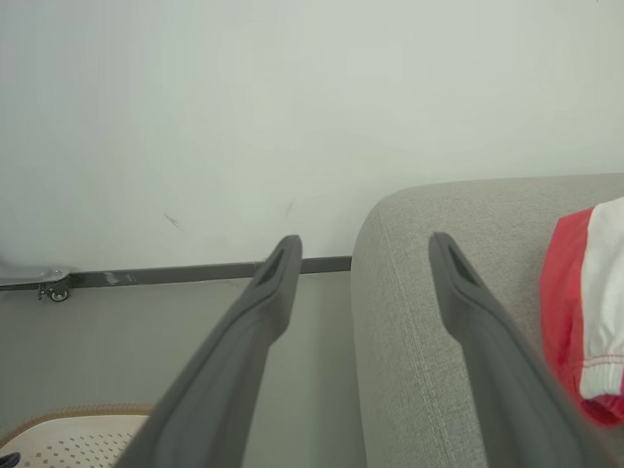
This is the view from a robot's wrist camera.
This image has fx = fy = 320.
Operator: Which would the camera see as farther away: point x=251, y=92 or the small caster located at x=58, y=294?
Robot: the small caster located at x=58, y=294
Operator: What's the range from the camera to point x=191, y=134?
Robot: 68.3 centimeters
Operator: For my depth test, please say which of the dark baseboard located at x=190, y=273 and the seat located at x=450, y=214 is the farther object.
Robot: the dark baseboard
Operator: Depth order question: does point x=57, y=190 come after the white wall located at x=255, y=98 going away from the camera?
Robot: yes
